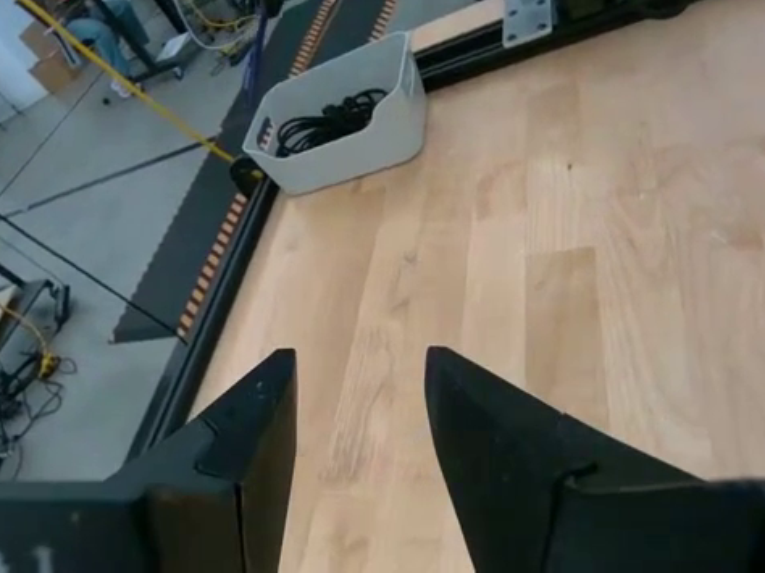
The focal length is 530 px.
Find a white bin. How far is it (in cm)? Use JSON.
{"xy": [378, 65], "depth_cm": 59.9}
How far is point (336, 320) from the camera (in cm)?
46.8
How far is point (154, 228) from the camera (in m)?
2.717
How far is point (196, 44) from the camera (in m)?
4.307
